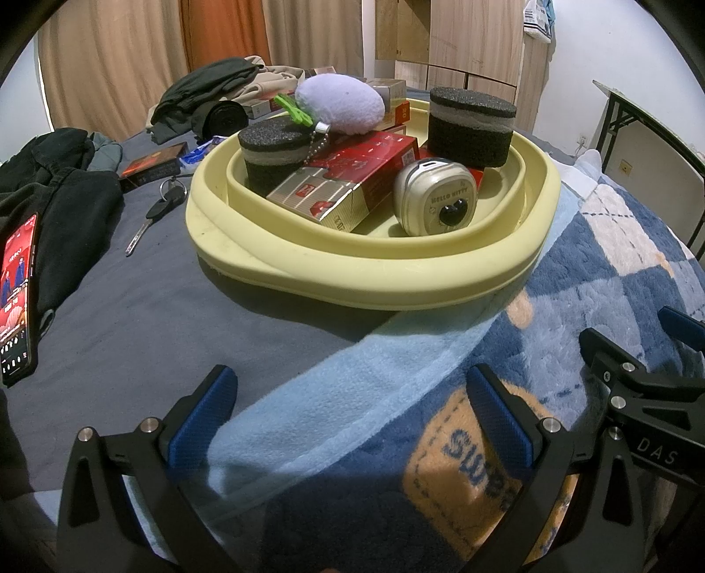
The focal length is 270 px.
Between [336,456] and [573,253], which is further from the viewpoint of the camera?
[573,253]

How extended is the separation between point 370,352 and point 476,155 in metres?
0.121

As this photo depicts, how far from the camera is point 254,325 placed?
0.109 metres

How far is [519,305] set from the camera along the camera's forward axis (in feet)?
0.330

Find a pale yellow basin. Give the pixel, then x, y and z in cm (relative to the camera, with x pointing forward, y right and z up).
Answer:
(370,273), at (7.9, 0.6, 0.4)

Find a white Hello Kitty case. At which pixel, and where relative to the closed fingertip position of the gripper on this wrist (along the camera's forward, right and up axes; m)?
[436, 199], offset (-0.030, 0.035, 0.071)

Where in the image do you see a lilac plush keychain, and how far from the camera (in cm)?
(339, 106), 10.7 cm

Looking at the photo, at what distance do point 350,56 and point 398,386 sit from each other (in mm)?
1819

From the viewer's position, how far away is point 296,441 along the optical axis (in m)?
0.074

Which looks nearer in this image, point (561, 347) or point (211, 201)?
point (561, 347)

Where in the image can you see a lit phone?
(18, 300)

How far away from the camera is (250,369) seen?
3.80 inches

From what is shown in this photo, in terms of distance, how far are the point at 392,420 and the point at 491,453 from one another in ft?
0.122

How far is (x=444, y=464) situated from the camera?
0.070 m

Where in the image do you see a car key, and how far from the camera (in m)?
[154, 216], 0.158 m

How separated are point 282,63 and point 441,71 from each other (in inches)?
37.02

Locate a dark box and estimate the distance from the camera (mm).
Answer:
(150, 172), 196 mm

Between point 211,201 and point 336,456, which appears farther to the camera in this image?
point 211,201

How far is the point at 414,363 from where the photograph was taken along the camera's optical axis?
8.8 centimetres

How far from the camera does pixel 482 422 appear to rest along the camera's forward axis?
0.075 m

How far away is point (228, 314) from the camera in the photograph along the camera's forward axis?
11.2cm

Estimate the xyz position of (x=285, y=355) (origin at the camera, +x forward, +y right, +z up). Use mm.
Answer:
(99, -25, -26)

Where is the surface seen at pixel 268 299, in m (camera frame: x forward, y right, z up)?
(0.116, -0.036, -0.004)
